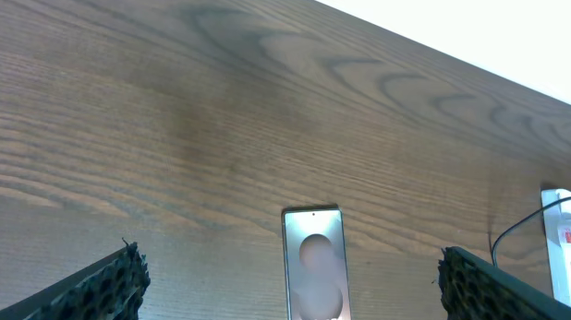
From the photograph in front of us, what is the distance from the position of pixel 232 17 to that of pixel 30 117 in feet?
0.831

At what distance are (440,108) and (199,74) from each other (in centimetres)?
38.3

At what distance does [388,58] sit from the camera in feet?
1.563

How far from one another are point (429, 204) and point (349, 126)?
0.167m

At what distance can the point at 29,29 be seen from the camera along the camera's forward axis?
30.8 centimetres

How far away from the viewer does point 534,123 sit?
0.575 meters

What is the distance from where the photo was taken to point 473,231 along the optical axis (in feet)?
1.505

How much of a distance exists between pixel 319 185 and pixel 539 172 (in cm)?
45.5

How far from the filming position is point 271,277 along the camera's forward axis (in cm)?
33.9

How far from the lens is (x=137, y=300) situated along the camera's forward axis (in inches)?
3.46

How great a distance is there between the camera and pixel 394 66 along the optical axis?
47.6 centimetres

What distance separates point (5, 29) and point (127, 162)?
0.583 ft

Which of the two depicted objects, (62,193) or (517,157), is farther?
(517,157)

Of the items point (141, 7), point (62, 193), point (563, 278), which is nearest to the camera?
point (62, 193)

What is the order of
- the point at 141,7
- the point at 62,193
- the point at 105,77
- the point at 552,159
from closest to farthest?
the point at 62,193 → the point at 105,77 → the point at 141,7 → the point at 552,159

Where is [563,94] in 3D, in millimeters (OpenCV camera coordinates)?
(577, -136, 614)

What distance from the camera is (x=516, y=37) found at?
48.0 centimetres

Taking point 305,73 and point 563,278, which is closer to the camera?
point 305,73

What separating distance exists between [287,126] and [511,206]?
0.414 m

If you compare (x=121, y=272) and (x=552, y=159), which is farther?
(x=552, y=159)

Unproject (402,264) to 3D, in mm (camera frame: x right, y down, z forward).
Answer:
(158, 141, 403)

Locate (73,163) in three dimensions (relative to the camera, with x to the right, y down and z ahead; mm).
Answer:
(-211, 4, 296)

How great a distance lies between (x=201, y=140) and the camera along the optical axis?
34.5 centimetres
